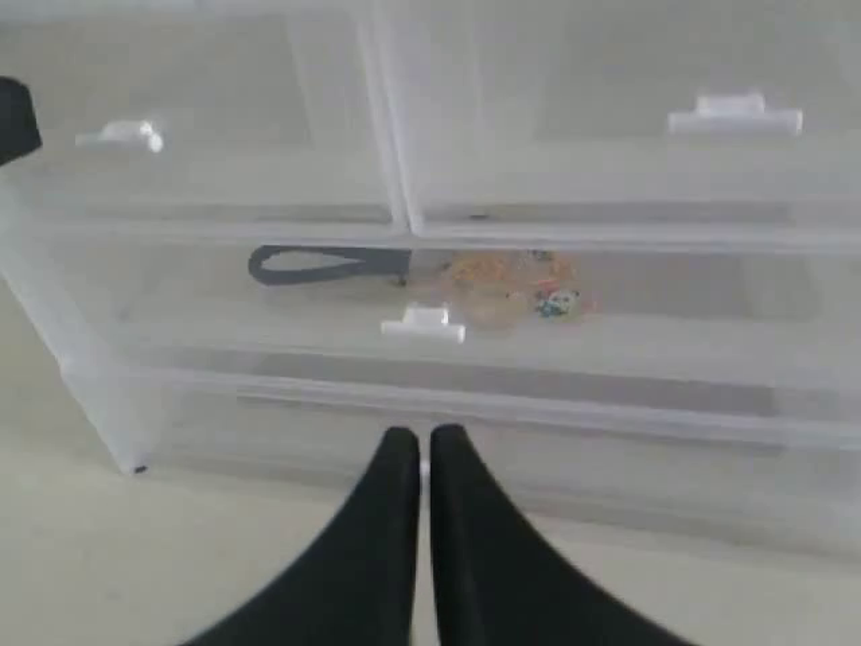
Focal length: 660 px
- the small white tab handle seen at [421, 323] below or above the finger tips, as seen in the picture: Above.
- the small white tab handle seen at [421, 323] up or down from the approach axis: Down.
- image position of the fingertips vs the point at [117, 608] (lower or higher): Higher.
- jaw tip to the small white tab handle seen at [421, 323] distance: 13.5 centimeters.
